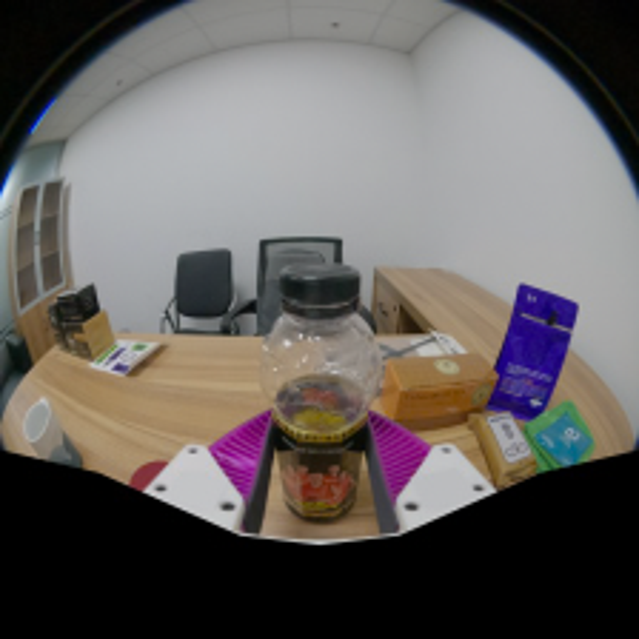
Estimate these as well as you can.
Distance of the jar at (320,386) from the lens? 9.7 cm
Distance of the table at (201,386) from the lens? 36.9 cm
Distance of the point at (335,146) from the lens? 127.9 cm
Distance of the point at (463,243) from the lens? 111.6 cm
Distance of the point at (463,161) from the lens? 93.5 cm
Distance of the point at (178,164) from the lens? 124.0 cm
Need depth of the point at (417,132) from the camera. 122.6 cm
